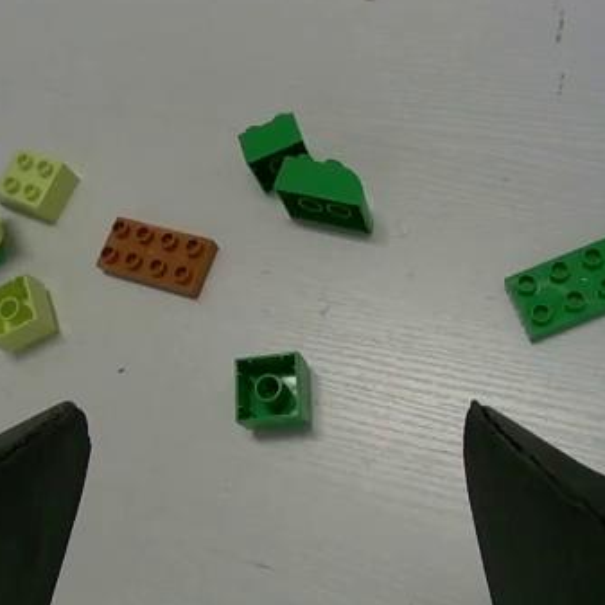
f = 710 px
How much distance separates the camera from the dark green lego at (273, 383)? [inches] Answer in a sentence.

The range from the camera to the dark green lego at (273, 383) is 13.2 inches.

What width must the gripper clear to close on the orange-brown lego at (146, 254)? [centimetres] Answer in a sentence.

The real width of the orange-brown lego at (146, 254) is roughly 3.1 centimetres.

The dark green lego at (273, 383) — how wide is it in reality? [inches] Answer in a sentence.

Measured across, the dark green lego at (273, 383) comes to 1.4 inches.

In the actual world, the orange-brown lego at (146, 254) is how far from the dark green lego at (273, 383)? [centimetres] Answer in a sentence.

The distance separating the orange-brown lego at (146, 254) and the dark green lego at (273, 383) is roughly 11.1 centimetres.

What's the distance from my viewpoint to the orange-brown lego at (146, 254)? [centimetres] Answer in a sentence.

The depth of the orange-brown lego at (146, 254) is 38.6 centimetres.

